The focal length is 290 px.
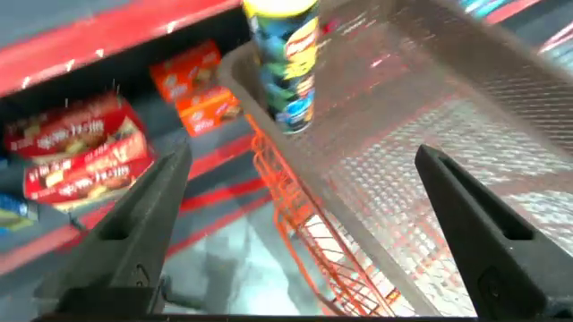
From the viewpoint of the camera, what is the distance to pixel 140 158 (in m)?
0.593

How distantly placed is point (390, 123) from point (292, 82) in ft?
0.547

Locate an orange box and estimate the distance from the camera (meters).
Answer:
[193,89], 0.702 meters

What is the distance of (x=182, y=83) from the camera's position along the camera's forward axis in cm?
70.8

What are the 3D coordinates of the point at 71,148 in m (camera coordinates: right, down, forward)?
(-0.490, -0.025, 0.662)

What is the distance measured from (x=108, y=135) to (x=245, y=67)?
47.7cm

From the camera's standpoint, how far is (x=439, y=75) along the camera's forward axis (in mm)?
410

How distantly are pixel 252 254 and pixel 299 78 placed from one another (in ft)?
3.217

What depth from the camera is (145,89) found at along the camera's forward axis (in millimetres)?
772

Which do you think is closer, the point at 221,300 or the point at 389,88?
the point at 389,88

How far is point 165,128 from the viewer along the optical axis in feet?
2.438

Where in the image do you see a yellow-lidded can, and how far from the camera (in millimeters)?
[286,66], 266 millimeters

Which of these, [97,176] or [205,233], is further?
[205,233]

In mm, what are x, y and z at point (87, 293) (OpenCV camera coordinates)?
(-42, 28, 62)

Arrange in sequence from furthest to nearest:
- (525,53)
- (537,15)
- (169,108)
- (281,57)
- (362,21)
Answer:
(537,15) → (169,108) → (362,21) → (525,53) → (281,57)

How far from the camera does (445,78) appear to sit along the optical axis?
16.06 inches

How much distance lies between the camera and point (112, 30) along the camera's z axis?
0.327m

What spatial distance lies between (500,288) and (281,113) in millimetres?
288

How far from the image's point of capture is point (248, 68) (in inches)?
14.54
